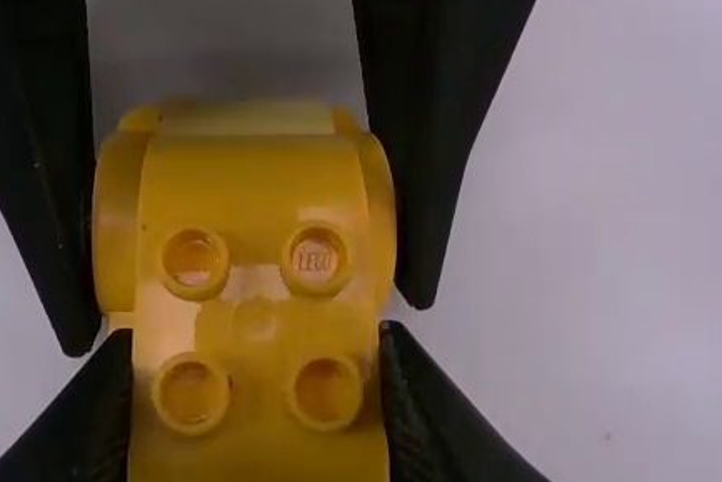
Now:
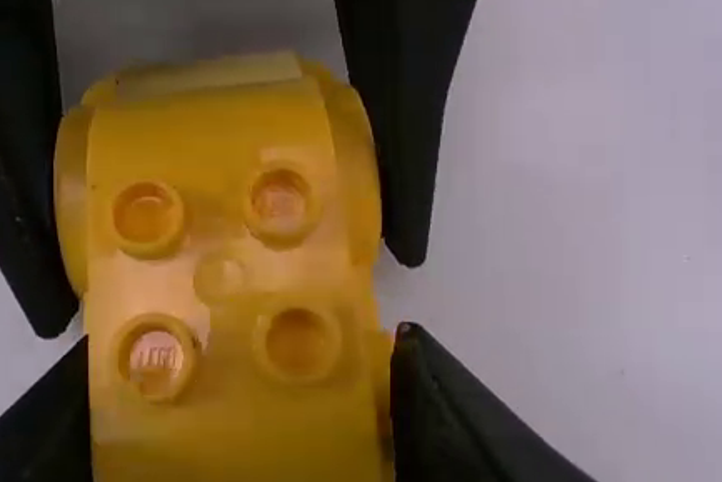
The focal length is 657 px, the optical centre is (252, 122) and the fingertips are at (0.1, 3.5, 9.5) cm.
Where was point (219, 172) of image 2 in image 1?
[261, 225]
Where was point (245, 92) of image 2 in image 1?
[284, 150]
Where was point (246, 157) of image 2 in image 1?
[287, 213]
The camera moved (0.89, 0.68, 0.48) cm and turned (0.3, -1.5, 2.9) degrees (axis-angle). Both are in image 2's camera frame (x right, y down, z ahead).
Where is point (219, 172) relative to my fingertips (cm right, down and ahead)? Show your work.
Match in image 1: (261, 225)
Lens distortion: small
Without the rotation = (261, 225) rotated by (-0.3, 1.5, -2.9) degrees = (284, 228)
Parallax in x = 284 - 219 = 65 px
Pixels from centre = 284 - 252 = 32 px
Depth = (focal length * move right - pixels from centre * move ahead) / parallax = (657 * 0.89 - 32 * 0.48) / 65 = (584.73 - 15.36) / 65 = 569.37 / 65 = 8.8 cm
Right of the camera = (x - centre x) * depth / focal length = (219 - 252) * 8.8 / 657 = -0.4 cm
Down from the camera = (y - centre y) * depth / focal length = (172 - 122) * 8.8 / 657 = 0.7 cm
From the fingertips = (right, down, depth) - fingertips = (-0.4, 0.7, 8.8) - (0.1, 3.5, 9.5) = (-0.5, -2.8, -0.7) cm
Between the fingers? no
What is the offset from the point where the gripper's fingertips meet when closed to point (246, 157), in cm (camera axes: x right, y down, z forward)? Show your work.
Match in image 1: (287, 213)
Lens distortion: small
Without the rotation = (287, 213) rotated by (-0.3, 1.5, -2.9) degrees = (309, 214)
Parallax in x = 309 - 246 = 63 px
Pixels from centre = 309 - 252 = 57 px
Depth = (focal length * move right - pixels from centre * move ahead) / parallax = (657 * 0.89 - 57 * 0.48) / 63 = (584.73 - 27.36) / 63 = 557.37 / 63 = 8.8 cm
Right of the camera = (x - centre x) * depth / focal length = (246 - 252) * 8.8 / 657 = -0.1 cm
Down from the camera = (y - centre y) * depth / focal length = (157 - 122) * 8.8 / 657 = 0.5 cm
From the fingertips = (right, down, depth) - fingertips = (-0.1, 0.5, 8.8) - (0.1, 3.5, 9.5) = (-0.2, -3.0, -0.7) cm
Between the fingers? no
